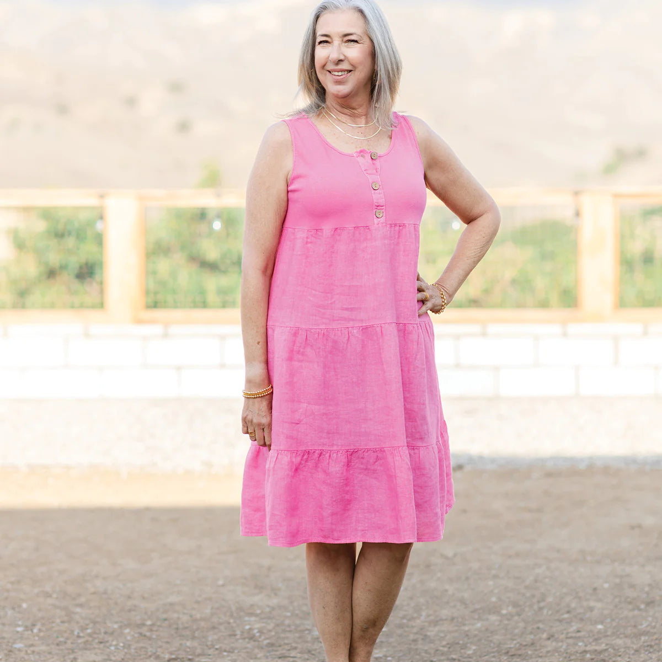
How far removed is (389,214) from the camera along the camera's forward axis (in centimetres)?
278

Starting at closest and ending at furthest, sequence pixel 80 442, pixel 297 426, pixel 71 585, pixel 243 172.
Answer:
pixel 297 426
pixel 71 585
pixel 80 442
pixel 243 172

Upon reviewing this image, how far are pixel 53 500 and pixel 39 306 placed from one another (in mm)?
3387

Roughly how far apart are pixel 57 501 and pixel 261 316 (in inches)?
145

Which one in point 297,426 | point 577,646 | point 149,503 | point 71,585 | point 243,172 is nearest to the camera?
point 297,426

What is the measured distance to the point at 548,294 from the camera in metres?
9.16

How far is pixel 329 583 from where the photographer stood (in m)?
2.95

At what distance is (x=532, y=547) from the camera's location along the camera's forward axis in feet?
16.2

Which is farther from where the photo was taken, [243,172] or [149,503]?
[243,172]

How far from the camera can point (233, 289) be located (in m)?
9.12

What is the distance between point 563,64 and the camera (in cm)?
6625

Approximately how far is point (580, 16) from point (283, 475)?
7251 centimetres

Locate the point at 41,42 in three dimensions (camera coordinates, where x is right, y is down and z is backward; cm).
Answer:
(-1922, -1914, -6912)

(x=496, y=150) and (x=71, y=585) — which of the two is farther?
(x=496, y=150)

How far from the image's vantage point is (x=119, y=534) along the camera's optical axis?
5238 mm

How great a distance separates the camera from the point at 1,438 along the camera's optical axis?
25.3 ft

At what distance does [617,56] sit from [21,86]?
36877mm

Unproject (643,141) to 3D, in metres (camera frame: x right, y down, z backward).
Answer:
(17.01, -10.32, -56.66)

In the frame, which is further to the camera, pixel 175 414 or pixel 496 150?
pixel 496 150

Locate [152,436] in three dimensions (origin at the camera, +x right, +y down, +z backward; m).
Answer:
(-1.33, 0.78, -7.74)

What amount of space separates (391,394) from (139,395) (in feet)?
20.7

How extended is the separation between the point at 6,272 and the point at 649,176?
43817mm

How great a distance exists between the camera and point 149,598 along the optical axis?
13.8ft
